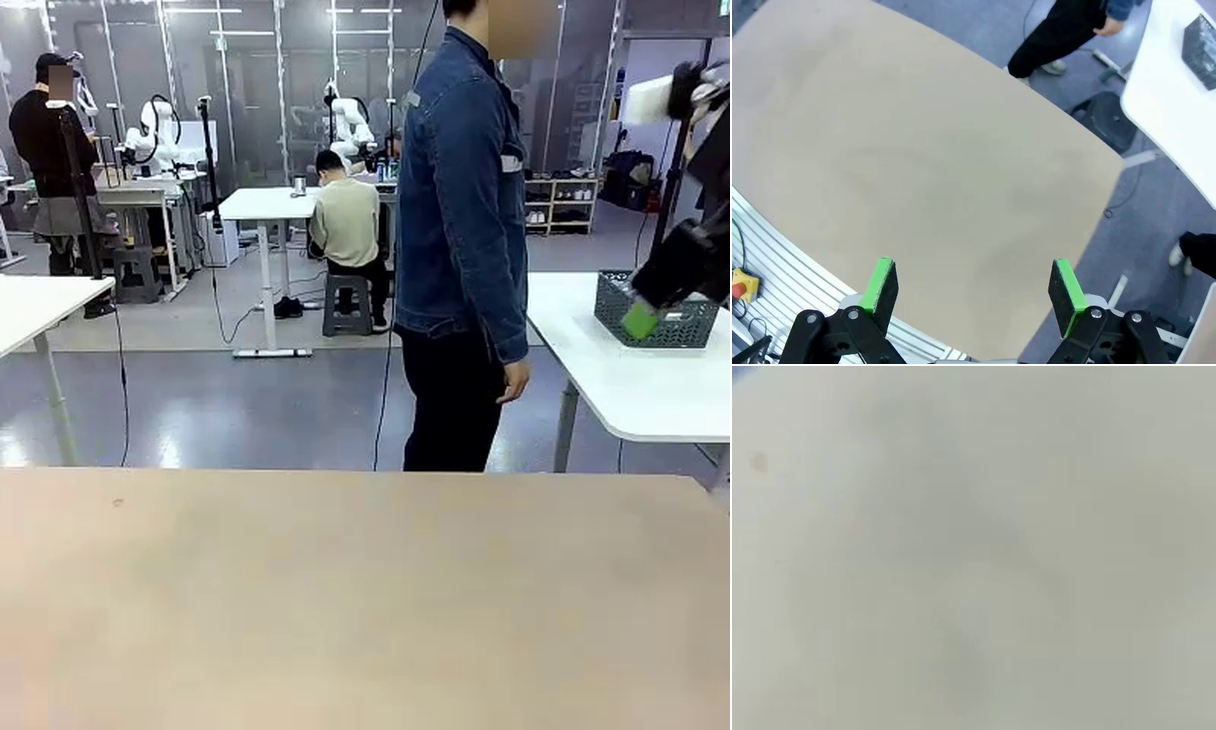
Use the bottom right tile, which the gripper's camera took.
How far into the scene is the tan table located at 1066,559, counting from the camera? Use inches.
22.6 inches.
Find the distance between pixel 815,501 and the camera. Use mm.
610 millimeters, roughly.
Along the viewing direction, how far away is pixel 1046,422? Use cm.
Pixel 1046,422 sits about 60.5 centimeters away.
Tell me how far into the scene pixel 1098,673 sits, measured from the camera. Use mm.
Approximately 551 millimeters.
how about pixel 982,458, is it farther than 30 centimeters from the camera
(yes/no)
Yes
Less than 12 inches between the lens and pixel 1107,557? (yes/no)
No
